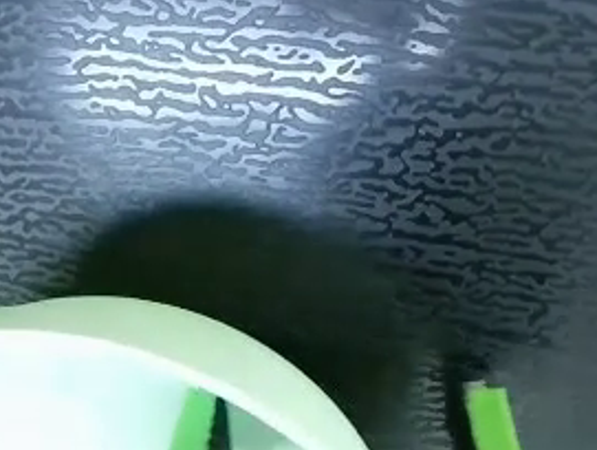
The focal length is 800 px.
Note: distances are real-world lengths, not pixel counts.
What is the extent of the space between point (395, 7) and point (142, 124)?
53mm

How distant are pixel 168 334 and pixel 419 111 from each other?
60mm

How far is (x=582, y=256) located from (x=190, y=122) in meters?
0.08

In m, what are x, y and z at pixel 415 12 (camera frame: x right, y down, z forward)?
(0.021, -0.038, 0.138)

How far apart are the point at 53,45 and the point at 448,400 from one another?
0.11 metres

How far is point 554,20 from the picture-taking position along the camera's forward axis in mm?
135

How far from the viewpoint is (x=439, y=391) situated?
163 millimetres

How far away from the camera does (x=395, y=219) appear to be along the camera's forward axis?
152 millimetres

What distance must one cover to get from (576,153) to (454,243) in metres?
0.03

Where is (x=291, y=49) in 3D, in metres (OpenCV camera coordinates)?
(-0.001, -0.032, 0.143)

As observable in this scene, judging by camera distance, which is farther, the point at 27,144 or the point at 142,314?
the point at 27,144

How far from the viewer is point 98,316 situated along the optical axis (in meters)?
0.13

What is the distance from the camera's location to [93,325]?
123 millimetres

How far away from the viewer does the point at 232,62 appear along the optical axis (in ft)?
0.48

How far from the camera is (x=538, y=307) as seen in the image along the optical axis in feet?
0.51

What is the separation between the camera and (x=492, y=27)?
0.14 meters

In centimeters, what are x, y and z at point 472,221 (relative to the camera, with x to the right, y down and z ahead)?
(3.3, -0.1, 15.0)

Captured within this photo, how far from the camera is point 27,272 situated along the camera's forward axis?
16.7 centimetres

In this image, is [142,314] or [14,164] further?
[14,164]
